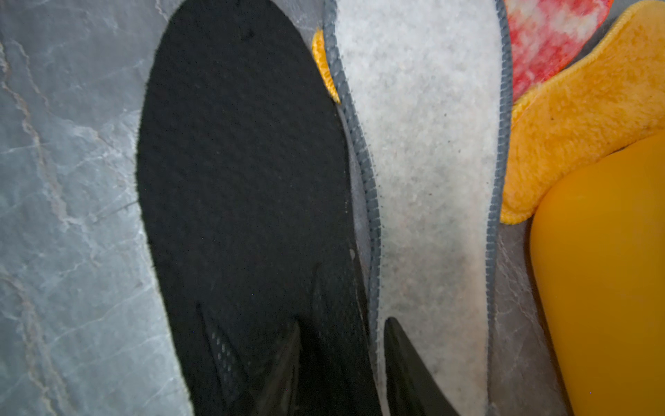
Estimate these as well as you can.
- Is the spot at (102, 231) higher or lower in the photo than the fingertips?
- Higher.
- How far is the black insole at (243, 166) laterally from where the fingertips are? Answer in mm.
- 38 mm left.
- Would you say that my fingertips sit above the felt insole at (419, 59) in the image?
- No.
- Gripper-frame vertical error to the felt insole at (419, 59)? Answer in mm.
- 94 mm up.
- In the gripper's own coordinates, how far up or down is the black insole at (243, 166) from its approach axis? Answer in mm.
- 58 mm up.
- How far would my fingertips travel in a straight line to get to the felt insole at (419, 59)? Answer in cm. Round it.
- Approx. 11 cm.
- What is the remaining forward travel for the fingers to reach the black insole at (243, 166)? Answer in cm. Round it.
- Approx. 3 cm.
